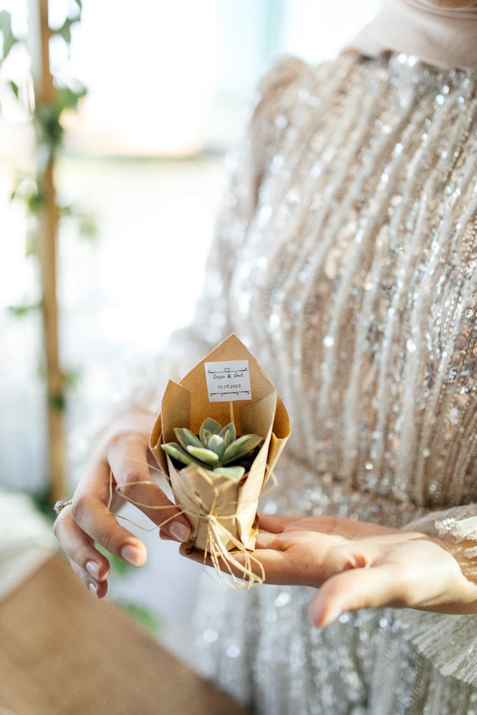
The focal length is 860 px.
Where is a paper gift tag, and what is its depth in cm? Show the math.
Pixel: (228, 381)
Edges: (205, 377), (249, 383)
Apparent span = √((249 - 205)² + (383 - 377)²) = 44 px
Actual span ≈ 2.8 cm
Depth = focal length × actual span / apparent span = 860 × 2.8 / 44 = 54.7 cm
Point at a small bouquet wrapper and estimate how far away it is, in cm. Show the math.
Pixel: (250, 415)
Edges: (216, 564), (231, 336)
Apparent span = √((231 - 216)² + (564 - 336)²) = 228 px
Actual span ≈ 14.2 cm
Depth = focal length × actual span / apparent span = 860 × 14.2 / 228 = 53.6 cm
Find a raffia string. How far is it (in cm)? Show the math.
Pixel: (213, 533)
Edges: (110, 470), (264, 573)
Apparent span = √((264 - 110)² + (573 - 470)²) = 185 px
Actual span ≈ 11.2 cm
Depth = focal length × actual span / apparent span = 860 × 11.2 / 185 = 52.1 cm
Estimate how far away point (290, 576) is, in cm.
51.1
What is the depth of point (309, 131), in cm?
69.1
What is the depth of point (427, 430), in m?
0.604
